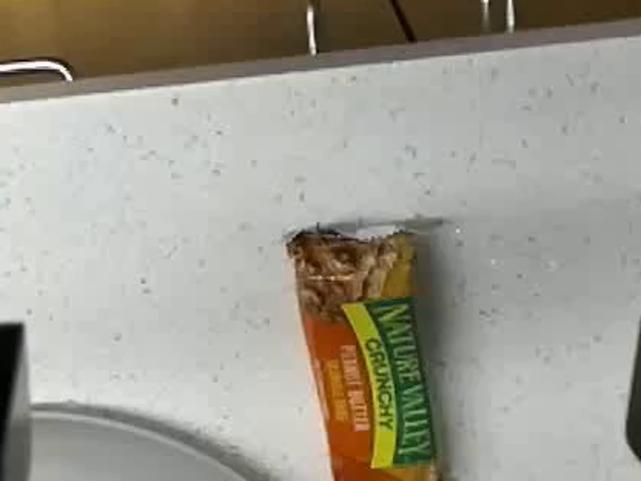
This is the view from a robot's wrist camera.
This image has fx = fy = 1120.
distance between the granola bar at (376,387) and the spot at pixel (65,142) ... 14.6 cm
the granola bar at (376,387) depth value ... 41.7 cm
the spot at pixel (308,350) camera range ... 42.0 cm
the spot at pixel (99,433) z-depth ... 44.5 cm
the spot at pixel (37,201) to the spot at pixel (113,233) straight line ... 3.2 cm
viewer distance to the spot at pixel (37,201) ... 42.0 cm
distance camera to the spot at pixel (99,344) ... 43.9 cm
